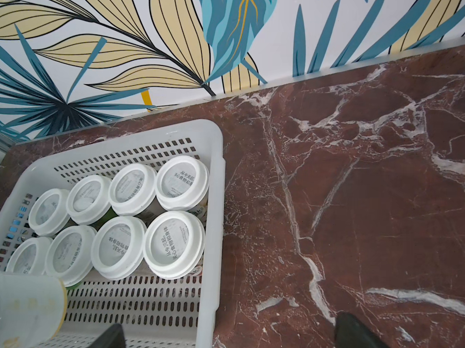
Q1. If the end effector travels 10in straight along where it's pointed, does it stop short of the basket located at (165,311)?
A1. No.

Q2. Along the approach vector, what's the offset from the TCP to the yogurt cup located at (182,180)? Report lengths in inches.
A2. 8.1in.

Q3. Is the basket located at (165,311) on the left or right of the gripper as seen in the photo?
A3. Left.

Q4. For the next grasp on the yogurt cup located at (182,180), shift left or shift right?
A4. Left.

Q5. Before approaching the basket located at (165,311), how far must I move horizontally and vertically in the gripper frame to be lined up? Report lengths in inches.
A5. Left by 3.4in; down by 7.1in.

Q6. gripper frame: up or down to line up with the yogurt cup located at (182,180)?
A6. Down.

